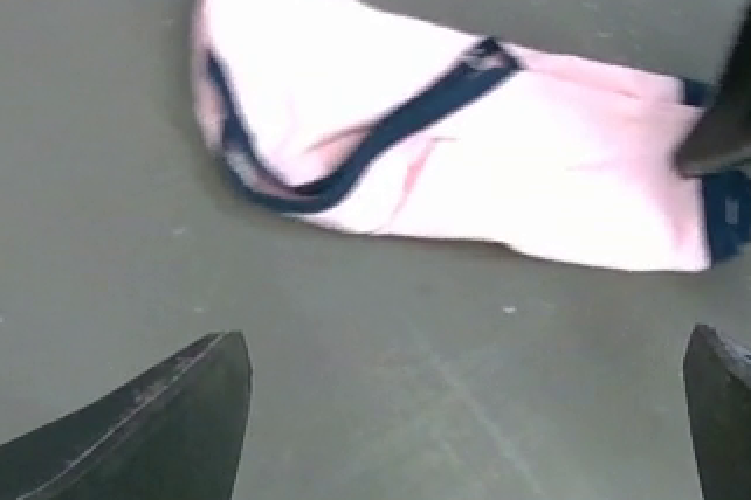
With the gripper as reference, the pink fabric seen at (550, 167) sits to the right.
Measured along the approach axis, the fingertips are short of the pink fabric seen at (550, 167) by 16.4 centimeters.
